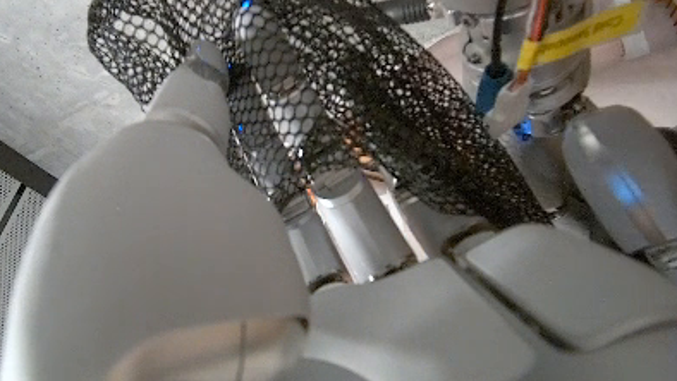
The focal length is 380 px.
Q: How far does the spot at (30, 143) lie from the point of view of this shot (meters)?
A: 1.036
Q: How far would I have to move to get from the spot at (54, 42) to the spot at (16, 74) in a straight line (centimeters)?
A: 18.0
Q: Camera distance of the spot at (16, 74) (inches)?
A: 32.7
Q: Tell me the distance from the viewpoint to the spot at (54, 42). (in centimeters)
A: 76.9
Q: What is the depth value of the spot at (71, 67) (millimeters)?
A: 825
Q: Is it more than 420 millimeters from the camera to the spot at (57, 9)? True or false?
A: True
